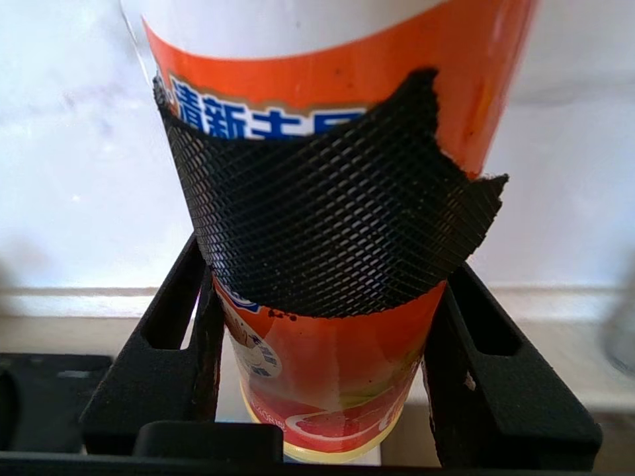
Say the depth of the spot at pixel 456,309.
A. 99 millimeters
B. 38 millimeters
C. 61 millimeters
A.
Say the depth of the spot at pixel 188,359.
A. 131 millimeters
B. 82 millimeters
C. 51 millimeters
B.
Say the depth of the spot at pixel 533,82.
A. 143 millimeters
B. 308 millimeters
B.
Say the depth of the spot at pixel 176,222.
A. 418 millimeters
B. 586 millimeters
A.
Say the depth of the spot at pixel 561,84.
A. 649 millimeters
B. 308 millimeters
B.
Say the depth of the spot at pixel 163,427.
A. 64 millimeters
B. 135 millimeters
A.
